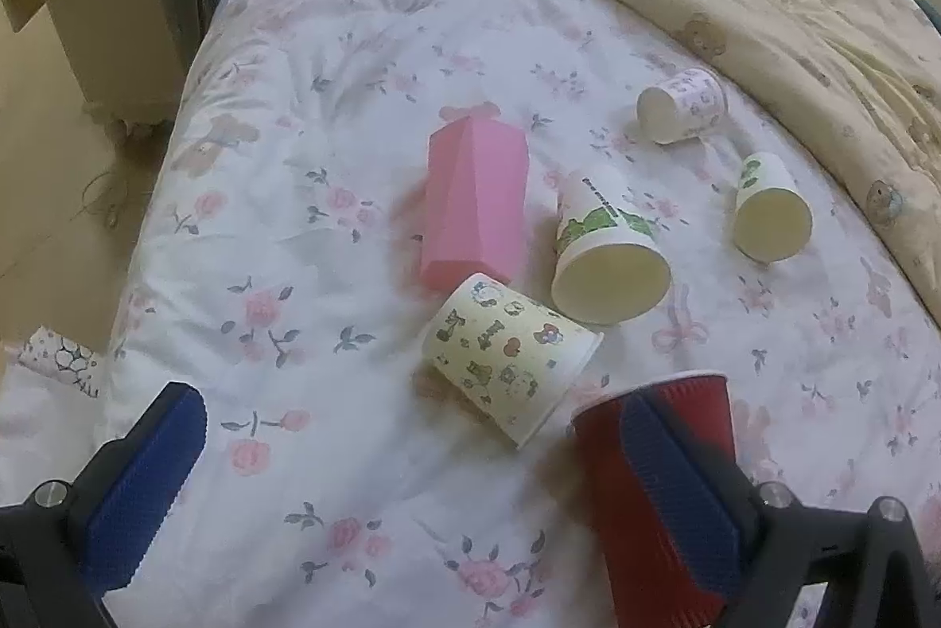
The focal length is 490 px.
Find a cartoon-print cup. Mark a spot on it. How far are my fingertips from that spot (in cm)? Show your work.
Where the fingertips would meet: pixel (411, 377), depth ≈ 13.1 cm
Cartoon-print cup: pixel (508, 350), depth ≈ 21.3 cm
Ahead = object depth - fingertip depth = 21.3 - 13.1 = 8.2 cm
Right of the fingertips ≈ 4.3 cm
Down from the fingertips ≈ 1.0 cm
Total distance = sqrt(ahead^2 + right^2 + down^2) = sqrt(8.2^2 + 4.3^2 + 1.0^2) = 9.3 cm
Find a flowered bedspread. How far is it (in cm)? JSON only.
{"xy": [362, 580], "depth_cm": 18.8}
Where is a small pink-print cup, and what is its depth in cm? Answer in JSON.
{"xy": [680, 110], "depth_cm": 36.2}
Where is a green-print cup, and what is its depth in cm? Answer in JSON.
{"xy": [773, 217], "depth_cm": 30.8}
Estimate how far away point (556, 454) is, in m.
0.239
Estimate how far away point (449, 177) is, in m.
0.281
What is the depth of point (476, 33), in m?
0.456
